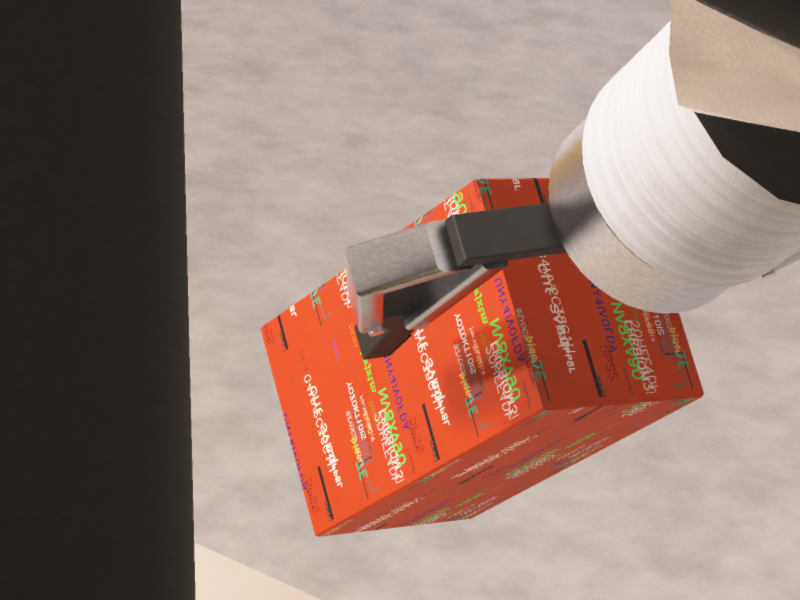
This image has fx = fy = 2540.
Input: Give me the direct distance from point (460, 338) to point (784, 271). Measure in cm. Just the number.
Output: 184.5
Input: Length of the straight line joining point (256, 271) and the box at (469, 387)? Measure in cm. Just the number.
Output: 175.0
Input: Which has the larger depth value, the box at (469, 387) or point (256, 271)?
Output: point (256, 271)
